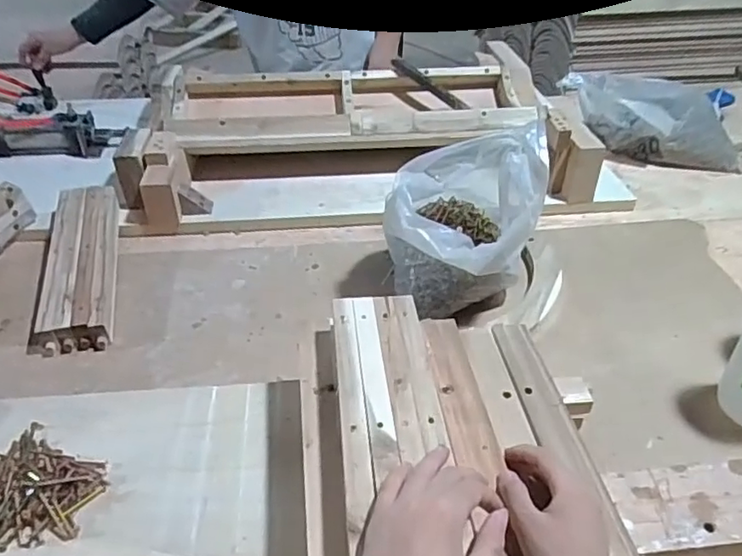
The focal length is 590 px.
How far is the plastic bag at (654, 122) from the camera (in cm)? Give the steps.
Endpoints: (566, 79), (741, 170)
Real span ≈ 41.3 cm
Apparent span = sqrt((741 - 566)^2 + (170 - 79)^2) = 197 px
Depth = focal length * real span / apparent span = 590 * 41.3 / 197 = 123.7 cm
